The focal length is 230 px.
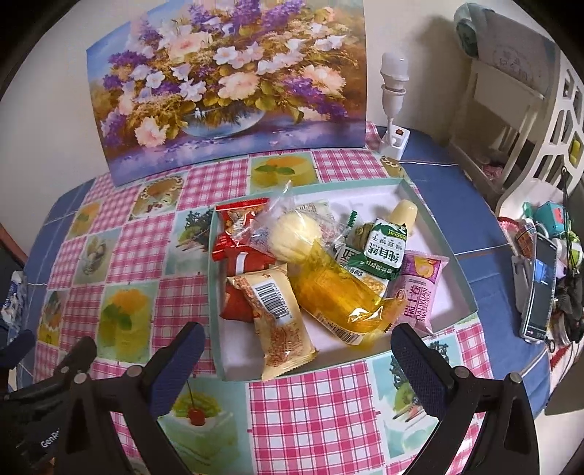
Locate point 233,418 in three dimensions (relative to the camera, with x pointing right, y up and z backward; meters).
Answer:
(-0.062, -0.160, -0.175)

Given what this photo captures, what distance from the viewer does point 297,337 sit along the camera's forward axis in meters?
0.178

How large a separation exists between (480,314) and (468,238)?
0.130 m

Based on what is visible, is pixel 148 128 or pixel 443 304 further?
pixel 148 128

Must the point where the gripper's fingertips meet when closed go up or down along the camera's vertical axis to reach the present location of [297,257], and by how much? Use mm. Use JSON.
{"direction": "up", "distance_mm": 36}

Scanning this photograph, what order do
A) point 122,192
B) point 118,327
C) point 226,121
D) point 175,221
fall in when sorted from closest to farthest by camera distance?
point 118,327 < point 175,221 < point 226,121 < point 122,192

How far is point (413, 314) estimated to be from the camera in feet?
0.626

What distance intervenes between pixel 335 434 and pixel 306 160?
1.355ft

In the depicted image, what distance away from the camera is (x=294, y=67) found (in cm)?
29.4

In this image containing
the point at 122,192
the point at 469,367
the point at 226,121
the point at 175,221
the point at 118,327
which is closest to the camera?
the point at 469,367

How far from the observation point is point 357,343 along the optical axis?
0.193 meters

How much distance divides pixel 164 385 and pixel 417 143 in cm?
60.7

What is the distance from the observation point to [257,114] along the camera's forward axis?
0.353 meters

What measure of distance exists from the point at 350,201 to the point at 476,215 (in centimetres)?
25.3

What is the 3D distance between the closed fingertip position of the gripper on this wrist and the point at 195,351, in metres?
0.062

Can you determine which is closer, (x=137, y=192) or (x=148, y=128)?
(x=148, y=128)

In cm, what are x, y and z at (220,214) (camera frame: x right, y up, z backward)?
(-10.2, 5.8, -28.8)

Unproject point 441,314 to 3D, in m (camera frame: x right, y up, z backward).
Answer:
(0.175, -0.069, -0.223)

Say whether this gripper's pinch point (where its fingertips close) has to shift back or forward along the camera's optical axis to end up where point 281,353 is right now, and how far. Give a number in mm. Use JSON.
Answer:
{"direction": "forward", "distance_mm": 41}

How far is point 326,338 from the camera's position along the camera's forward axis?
220 mm

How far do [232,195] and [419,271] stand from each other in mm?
292

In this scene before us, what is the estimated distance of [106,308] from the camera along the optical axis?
9.46 inches

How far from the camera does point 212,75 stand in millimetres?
286

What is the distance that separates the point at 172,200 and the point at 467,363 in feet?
1.671

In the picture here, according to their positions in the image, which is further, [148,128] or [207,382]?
[148,128]

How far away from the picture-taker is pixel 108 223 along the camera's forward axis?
0.336 m

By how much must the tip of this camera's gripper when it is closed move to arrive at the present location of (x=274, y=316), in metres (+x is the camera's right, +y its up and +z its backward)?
(-0.018, -0.012, -0.048)
